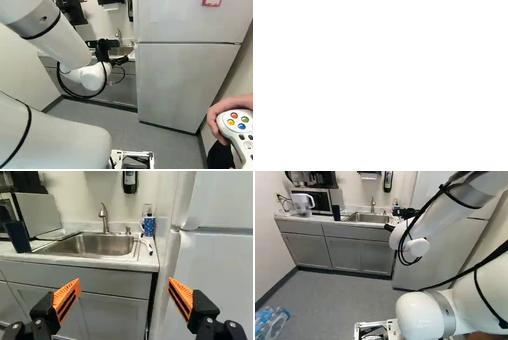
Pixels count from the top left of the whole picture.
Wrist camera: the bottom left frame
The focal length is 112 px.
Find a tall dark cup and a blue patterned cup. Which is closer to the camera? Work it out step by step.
Tall dark cup: at (18, 237), depth: about 59.2 cm
Blue patterned cup: at (149, 226), depth: about 82.0 cm
Comparison: 59.2 < 82.0
Closer: tall dark cup
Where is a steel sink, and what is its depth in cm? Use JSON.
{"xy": [95, 245], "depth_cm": 100.0}
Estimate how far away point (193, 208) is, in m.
0.225
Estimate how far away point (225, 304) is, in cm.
31.0
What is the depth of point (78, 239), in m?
0.988
